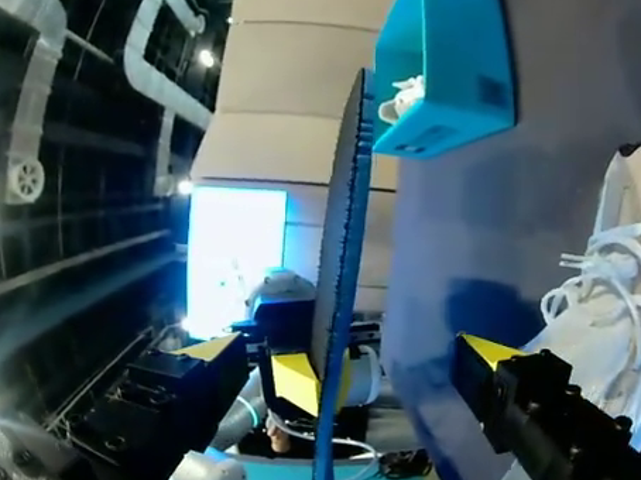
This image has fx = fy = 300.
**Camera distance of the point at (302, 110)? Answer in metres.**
2.16

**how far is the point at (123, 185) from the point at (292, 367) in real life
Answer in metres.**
5.59

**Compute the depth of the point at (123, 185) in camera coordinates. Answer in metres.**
4.38

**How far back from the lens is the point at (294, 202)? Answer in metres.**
1.93

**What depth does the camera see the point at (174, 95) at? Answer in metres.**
5.01

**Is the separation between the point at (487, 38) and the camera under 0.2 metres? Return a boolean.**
False

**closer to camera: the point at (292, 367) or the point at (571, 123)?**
point at (292, 367)

